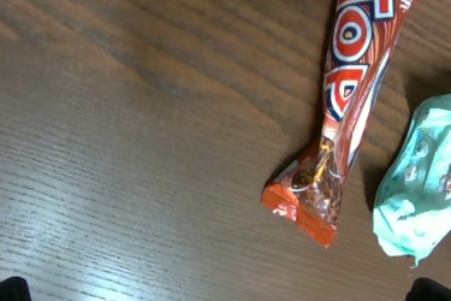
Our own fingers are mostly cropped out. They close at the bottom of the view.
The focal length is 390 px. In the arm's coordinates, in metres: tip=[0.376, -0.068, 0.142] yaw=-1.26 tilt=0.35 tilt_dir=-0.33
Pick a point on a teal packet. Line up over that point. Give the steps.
Teal packet: pixel (423, 192)
Spot straight below the gripper: (162, 172)
Offset right in the image ≈ 0.160 m
Offset up in the image ≈ -0.010 m
Image right, in the arm's axes = (cos(yaw), sin(yaw)) = (cos(-1.26), sin(-1.26)) = (0.306, -0.952)
Image up, in the arm's axes = (-sin(yaw), cos(yaw)) = (0.952, 0.306)
Move = offset right × image right + offset up × image up = 0.160 × (0.306, -0.952) + (-0.010) × (0.952, 0.306) = (0.039, -0.155) m
Target = tip + move = (0.376, -0.068) + (0.039, -0.155) = (0.415, -0.223) m
Length of the move = √(0.039² + (-0.155)²) = 0.160 m
Lined up already (within 0.02 m)? 0.160 ≥ 0.02, so no
